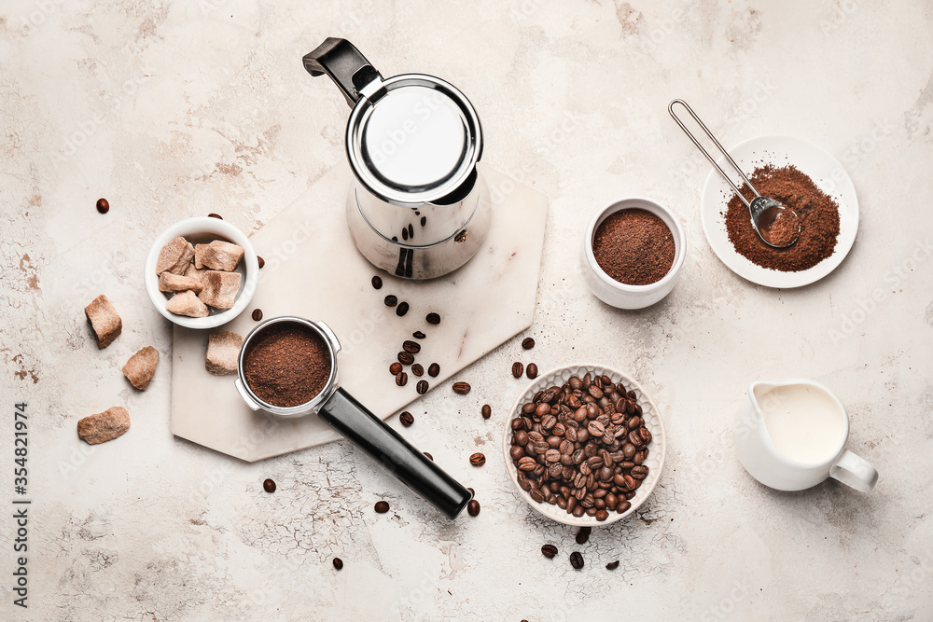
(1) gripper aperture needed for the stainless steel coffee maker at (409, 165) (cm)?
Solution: about 9.3 cm
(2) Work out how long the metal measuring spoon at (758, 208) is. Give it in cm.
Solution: about 15.2 cm
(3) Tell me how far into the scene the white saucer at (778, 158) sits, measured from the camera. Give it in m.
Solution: about 0.734 m
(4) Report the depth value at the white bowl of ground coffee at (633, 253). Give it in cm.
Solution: about 68.9 cm
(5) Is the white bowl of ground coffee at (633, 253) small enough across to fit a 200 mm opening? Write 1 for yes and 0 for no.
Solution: 1
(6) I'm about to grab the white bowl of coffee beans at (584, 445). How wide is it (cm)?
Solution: about 12.7 cm
